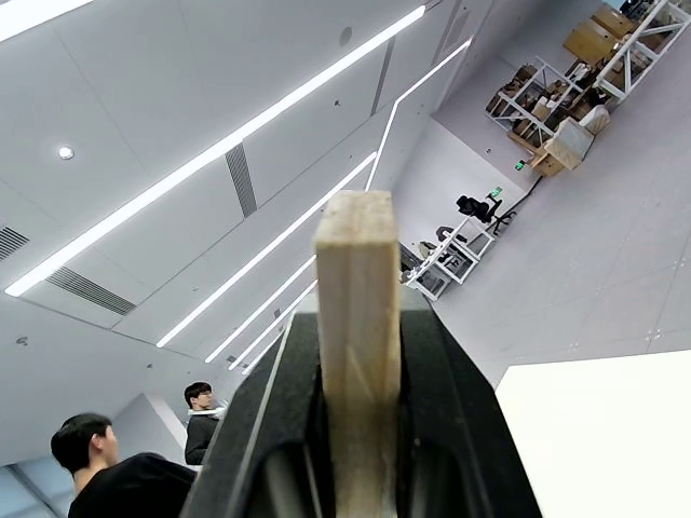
**depth from camera for pixel <631, 450>
In cm, please. Number only.**
41.2

**Is the distance from the camera to pixel <51, 191> greater than the distance to pixel <323, 404>?**
Yes.

**Distance from camera: which is greater, pixel <613, 486> or pixel <357, 399>?**
pixel <613, 486>

